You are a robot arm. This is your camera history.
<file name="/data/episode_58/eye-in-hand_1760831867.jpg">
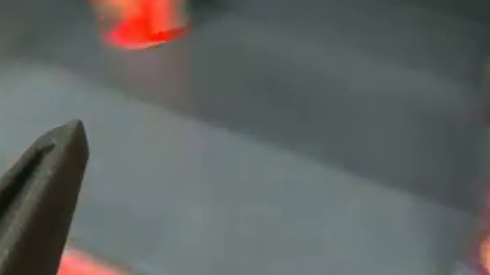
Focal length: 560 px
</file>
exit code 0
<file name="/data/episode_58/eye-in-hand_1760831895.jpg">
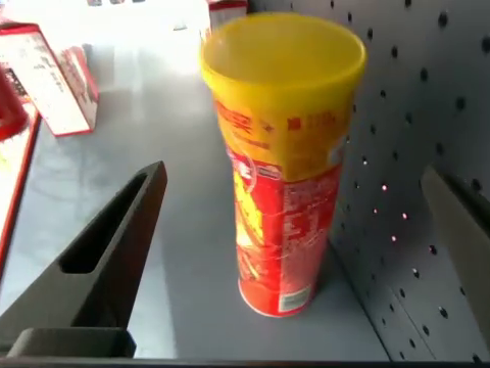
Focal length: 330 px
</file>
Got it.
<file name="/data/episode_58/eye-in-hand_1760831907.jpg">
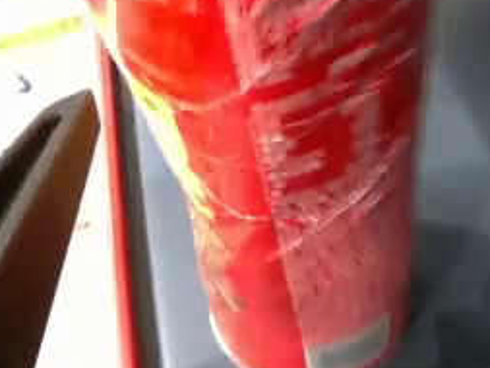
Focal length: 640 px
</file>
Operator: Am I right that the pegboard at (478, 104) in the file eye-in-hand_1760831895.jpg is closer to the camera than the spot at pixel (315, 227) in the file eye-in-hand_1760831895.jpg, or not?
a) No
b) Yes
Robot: b
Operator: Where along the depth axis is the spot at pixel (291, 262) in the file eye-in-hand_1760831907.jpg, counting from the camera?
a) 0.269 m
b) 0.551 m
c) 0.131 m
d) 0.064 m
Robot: c
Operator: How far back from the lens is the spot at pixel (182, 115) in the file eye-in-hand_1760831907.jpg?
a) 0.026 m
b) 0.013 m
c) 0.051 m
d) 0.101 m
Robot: d
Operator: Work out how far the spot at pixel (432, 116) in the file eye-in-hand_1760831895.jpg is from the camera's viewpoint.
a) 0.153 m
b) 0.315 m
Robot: a
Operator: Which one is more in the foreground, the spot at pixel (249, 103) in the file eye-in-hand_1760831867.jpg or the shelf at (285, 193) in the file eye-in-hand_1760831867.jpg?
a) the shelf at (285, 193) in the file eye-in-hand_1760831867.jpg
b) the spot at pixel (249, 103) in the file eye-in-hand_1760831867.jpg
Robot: a
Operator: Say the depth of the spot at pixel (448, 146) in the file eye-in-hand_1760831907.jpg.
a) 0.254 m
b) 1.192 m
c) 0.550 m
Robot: a
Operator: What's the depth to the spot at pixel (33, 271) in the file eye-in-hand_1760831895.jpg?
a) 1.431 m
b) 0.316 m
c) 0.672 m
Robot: b
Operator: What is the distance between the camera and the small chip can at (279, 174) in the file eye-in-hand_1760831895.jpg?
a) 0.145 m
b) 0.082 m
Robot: a
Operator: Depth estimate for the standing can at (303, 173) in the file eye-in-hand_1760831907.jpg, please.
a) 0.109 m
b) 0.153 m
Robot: a
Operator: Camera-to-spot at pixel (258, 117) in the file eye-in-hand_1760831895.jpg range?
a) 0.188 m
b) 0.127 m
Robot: b
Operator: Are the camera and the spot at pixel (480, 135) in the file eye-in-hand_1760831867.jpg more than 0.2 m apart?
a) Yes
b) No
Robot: a
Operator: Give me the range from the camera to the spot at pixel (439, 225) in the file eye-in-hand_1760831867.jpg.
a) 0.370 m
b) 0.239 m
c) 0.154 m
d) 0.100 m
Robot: a
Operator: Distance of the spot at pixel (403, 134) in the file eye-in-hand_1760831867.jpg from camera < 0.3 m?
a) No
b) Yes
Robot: a
